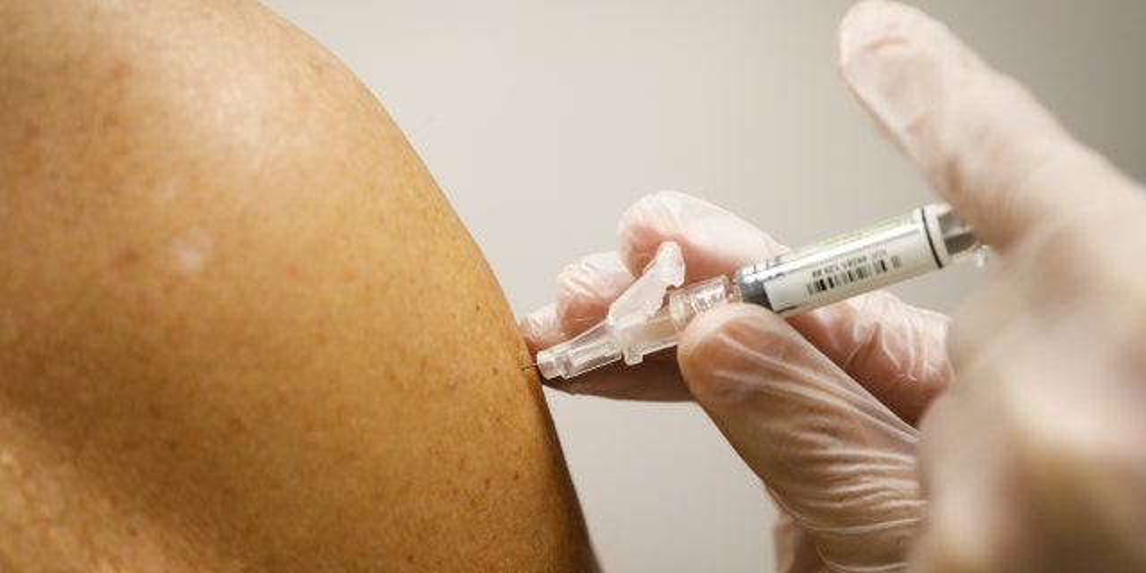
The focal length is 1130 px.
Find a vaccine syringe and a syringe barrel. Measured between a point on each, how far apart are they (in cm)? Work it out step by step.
Vaccine syringe: pixel (763, 287), depth ~ 17.4 cm
Syringe barrel: pixel (858, 262), depth ~ 16.6 cm
Difference across the image ~ 1.3 cm
Depth difference = 17.4 - 16.6 = 0.8 cm
Distance = sqrt(difference across the image**2 + depth difference**2) = sqrt(1.3**2 + 0.8**2) = 1.5 cm
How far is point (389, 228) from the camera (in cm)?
14.9
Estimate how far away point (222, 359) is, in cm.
13.7
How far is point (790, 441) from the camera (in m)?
0.175
